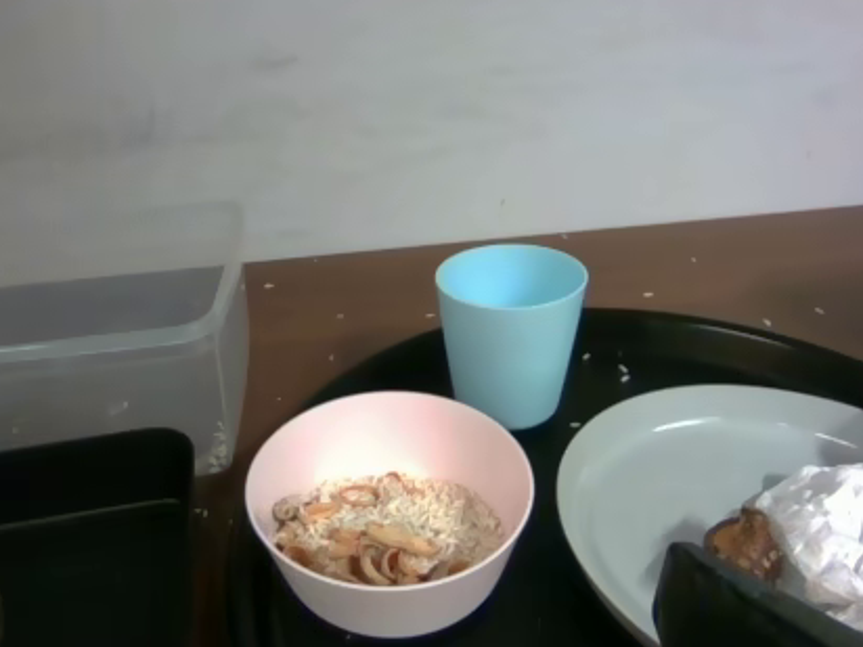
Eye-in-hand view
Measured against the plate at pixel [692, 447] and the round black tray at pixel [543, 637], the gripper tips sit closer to the round black tray.
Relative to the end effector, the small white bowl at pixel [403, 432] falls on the right.
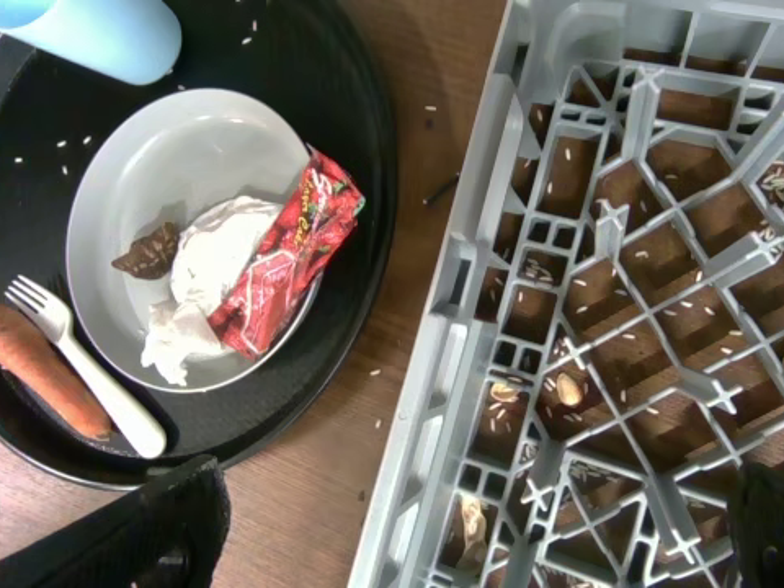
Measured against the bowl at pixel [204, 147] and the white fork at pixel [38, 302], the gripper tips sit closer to the bowl.
